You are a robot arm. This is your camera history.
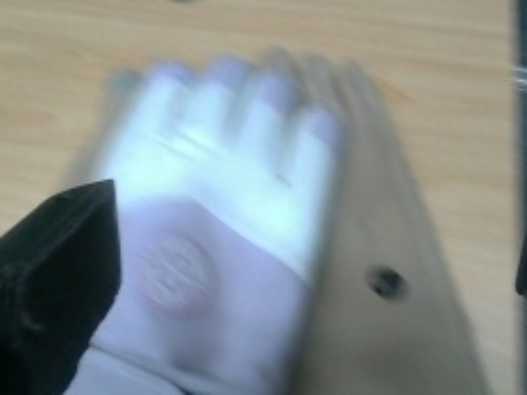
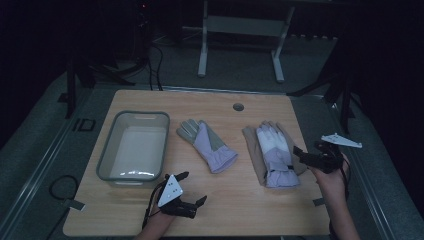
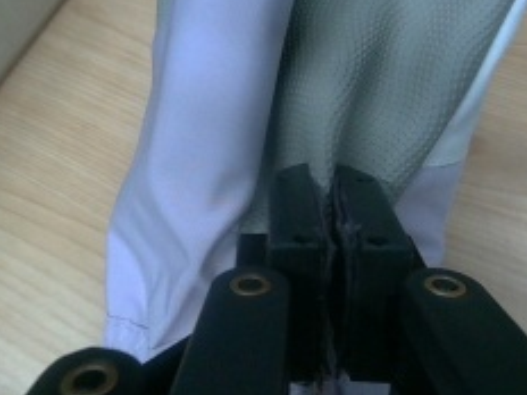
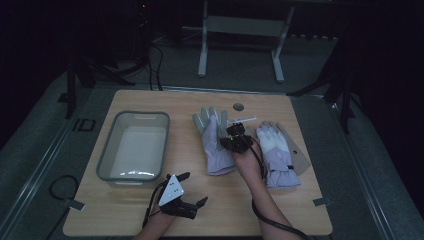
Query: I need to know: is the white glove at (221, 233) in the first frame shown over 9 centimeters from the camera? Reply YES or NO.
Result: YES
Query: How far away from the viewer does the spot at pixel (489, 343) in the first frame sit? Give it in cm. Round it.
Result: 20 centimeters
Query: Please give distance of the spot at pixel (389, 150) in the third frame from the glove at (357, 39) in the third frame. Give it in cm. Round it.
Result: 3 centimeters
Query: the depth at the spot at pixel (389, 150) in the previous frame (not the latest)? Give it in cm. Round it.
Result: 13 centimeters
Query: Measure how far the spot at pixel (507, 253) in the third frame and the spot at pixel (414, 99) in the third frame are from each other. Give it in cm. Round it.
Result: 8 centimeters
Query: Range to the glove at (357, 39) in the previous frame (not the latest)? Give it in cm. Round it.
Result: 12 centimeters
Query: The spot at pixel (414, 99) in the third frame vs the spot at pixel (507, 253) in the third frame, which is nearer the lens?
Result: the spot at pixel (414, 99) in the third frame
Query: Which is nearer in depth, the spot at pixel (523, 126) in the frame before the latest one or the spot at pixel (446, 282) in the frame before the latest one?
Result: the spot at pixel (446, 282) in the frame before the latest one
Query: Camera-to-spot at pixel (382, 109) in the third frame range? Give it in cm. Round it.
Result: 13 centimeters
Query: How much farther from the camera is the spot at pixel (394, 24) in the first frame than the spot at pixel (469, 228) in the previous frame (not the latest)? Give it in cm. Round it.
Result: 16 centimeters
